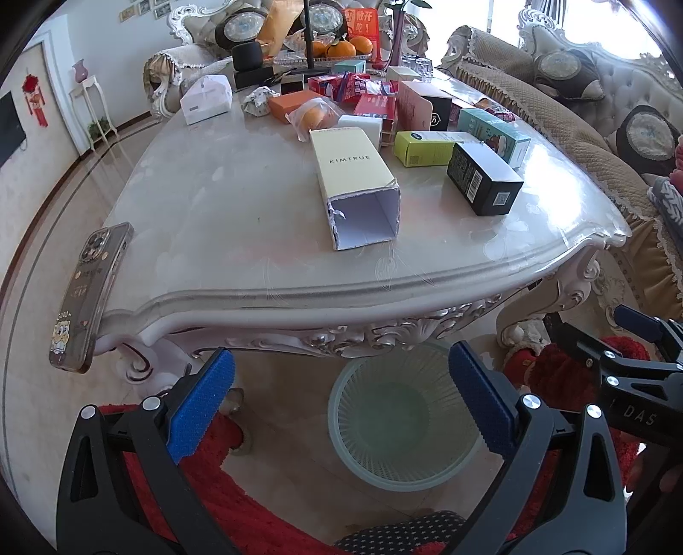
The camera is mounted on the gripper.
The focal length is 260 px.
Judge whether pixel x=324, y=134 lies more than 10cm away from the camera. Return a boolean.
Answer: True
Between pixel x=509, y=202 and pixel x=548, y=365, what's the distance (centimeters)?
Answer: 39.6cm.
What's the depth to pixel x=433, y=355 (centimeters)?
Answer: 42.0cm.
Work out how far pixel x=480, y=165 is from the camera's viewpoint. [centimeters]
Answer: 18.3cm.
i need the depth for pixel x=548, y=365
[centimeters]
Answer: 37.4cm.
Report the depth difference of pixel x=547, y=350 with respect to pixel x=509, y=202. [centimeters]
Answer: 21.6cm.
I'd like the distance from the camera to pixel x=385, y=403. [centimeters]
Answer: 48.8cm.
